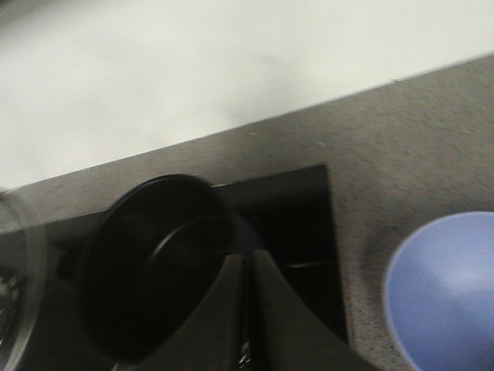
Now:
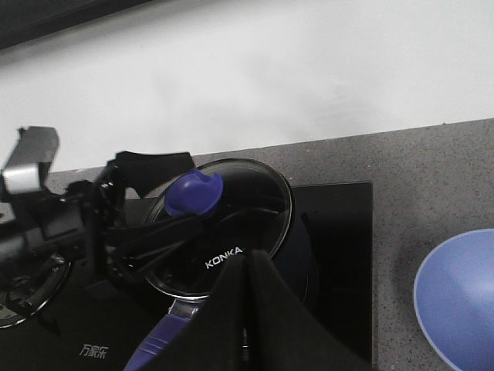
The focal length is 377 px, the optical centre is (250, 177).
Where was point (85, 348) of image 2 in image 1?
out of view
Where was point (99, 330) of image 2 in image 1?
out of view
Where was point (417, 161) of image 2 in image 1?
[371, 130]
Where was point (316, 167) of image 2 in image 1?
[263, 153]
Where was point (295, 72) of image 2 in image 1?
[218, 50]
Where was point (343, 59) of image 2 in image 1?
[271, 27]
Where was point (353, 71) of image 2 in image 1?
[285, 39]
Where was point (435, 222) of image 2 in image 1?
[400, 202]
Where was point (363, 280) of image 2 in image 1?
[333, 283]
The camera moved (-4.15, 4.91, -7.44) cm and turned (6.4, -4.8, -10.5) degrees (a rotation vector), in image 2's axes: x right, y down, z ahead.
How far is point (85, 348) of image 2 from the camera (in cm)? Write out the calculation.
Same point in image 1: out of view, so can't triangulate
Depth ≈ 54.0 cm
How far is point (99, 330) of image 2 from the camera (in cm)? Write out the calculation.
Same point in image 1: out of view, so can't triangulate
Depth ≈ 55.1 cm
